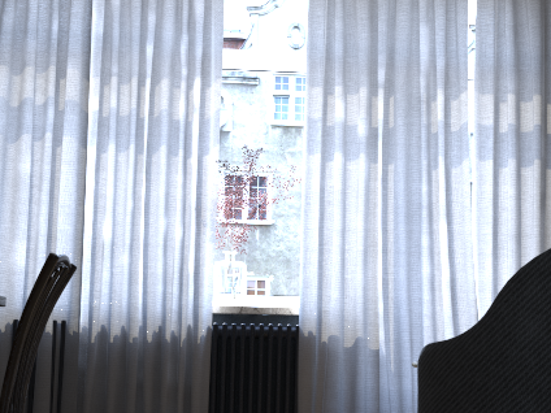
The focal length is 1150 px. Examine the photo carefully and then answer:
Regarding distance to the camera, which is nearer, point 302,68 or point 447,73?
point 447,73

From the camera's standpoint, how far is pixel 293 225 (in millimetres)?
6299

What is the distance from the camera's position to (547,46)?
6.01m

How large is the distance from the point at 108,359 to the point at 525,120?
2.45 meters

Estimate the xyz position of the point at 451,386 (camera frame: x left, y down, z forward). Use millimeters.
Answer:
(-386, 396, 2501)

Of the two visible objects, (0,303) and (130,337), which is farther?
(130,337)

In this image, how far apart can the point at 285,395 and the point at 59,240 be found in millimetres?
1370

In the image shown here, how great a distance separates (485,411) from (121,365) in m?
3.59

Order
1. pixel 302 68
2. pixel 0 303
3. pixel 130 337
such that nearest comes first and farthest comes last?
pixel 0 303 < pixel 130 337 < pixel 302 68

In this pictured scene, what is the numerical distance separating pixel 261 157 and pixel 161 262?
0.88 meters

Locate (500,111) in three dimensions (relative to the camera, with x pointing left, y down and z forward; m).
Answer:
(-1.18, -0.50, 5.96)

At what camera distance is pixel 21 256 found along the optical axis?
591 cm

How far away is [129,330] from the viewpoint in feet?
19.0

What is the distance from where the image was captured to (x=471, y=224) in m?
5.91

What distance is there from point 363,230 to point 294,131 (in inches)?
31.0

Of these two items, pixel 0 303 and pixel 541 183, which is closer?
pixel 0 303

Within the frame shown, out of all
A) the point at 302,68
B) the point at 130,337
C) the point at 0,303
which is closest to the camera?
the point at 0,303

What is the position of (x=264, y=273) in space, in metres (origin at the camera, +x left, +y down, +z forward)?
(0.06, 0.36, 6.26)

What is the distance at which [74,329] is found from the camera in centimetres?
580

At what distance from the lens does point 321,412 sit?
5732 mm

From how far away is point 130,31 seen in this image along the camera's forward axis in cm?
603

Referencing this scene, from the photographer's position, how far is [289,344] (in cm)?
584

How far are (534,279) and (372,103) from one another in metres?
3.62
